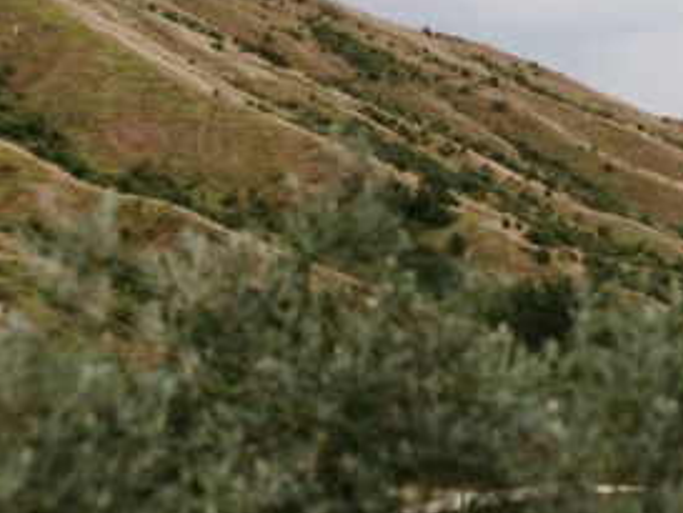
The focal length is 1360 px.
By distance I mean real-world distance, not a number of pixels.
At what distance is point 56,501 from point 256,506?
1205 mm

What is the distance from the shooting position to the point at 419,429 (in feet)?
29.7

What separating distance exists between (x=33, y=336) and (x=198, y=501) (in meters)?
1.51

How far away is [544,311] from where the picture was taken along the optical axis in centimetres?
7489

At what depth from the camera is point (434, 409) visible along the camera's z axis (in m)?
8.98

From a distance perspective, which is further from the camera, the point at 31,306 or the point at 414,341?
the point at 31,306

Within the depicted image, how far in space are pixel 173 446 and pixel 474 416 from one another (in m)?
2.13

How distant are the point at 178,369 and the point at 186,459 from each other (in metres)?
0.64

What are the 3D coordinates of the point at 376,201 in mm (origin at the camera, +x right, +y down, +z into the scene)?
(262, -409, 10123)

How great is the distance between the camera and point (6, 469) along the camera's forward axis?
806cm

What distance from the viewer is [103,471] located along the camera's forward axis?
8.63 m

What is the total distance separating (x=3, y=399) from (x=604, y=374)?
3834 mm

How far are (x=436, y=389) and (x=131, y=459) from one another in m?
2.05

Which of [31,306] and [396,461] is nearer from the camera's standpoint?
[396,461]

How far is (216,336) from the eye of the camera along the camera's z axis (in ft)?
31.6

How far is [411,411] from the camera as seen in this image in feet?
29.8

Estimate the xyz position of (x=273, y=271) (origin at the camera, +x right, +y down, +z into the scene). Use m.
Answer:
(-0.47, 0.10, 9.63)

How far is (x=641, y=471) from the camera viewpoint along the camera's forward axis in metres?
8.92

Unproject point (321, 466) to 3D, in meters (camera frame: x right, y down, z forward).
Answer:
(-0.13, 1.41, 9.25)

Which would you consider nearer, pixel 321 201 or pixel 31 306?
pixel 321 201

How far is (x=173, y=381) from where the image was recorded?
352 inches
